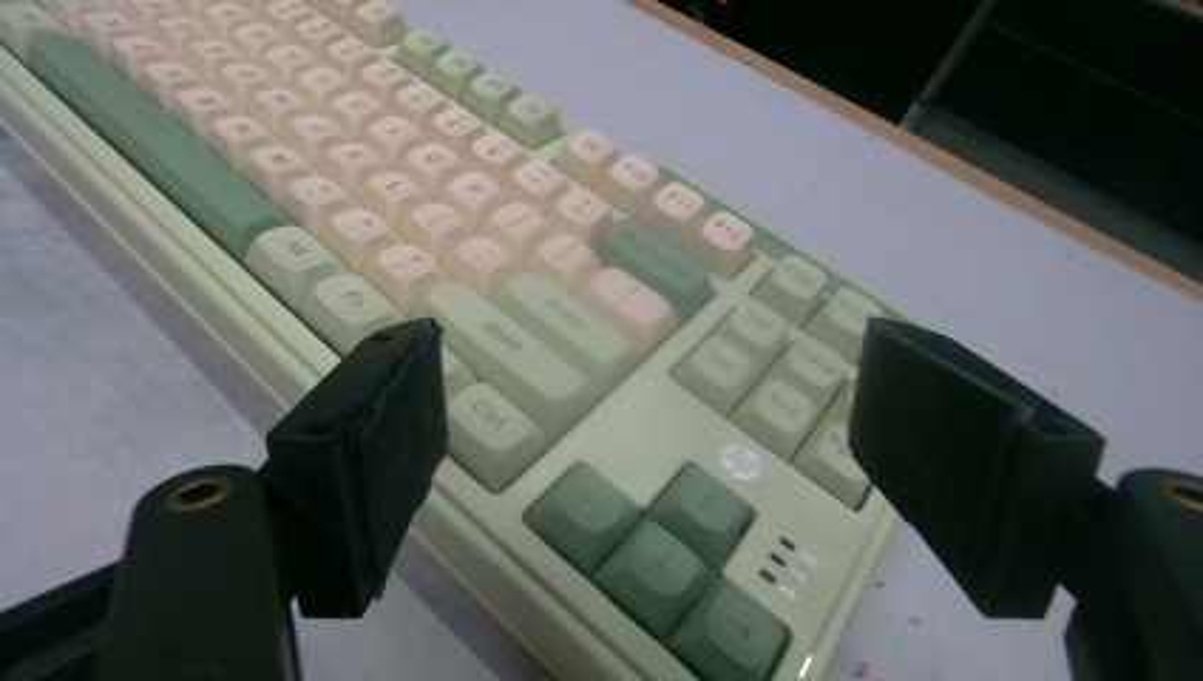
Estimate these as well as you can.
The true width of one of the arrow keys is 17 millimeters.
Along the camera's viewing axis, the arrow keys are 126 millimeters out.
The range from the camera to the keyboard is 158 millimeters.
